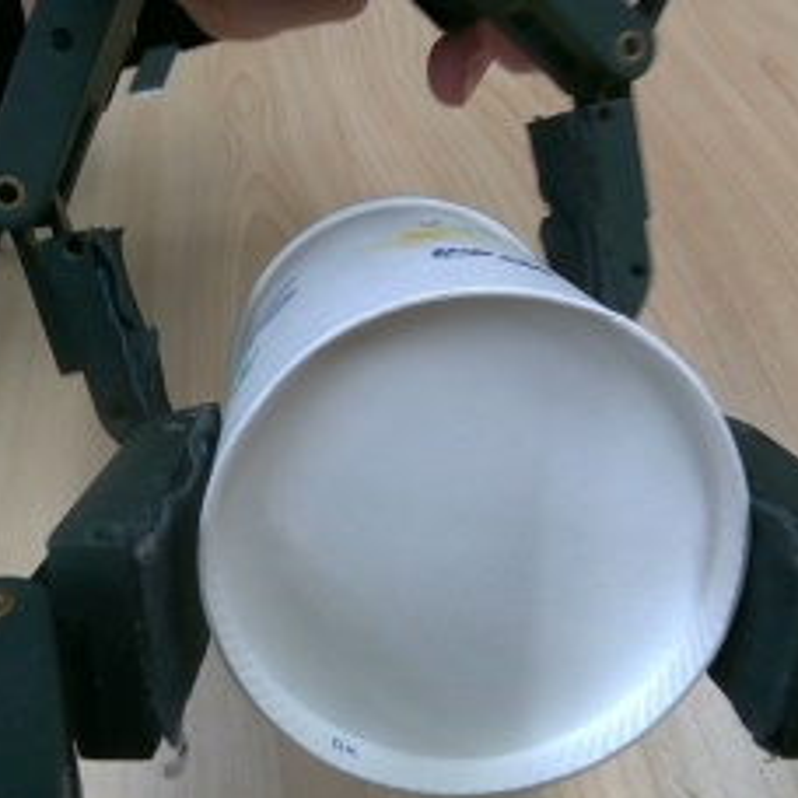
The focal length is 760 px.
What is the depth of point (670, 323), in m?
0.24
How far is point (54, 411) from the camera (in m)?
0.28
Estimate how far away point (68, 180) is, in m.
0.12
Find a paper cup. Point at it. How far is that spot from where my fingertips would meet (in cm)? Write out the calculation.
Where the fingertips would meet: at (436, 463), depth ≈ 11.2 cm
Paper cup: at (477, 502), depth ≈ 7.5 cm
Forward = object depth − fingertip depth = 7.5 − 11.2 = -3.7 cm
Right of the fingertips ≈ 0.1 cm
Down from the fingertips ≈ 0.2 cm
Straight-line distance = √(forward² + right² + down²) = √((-3.7)² + 0.1² + 0.2²) = 3.7 cm
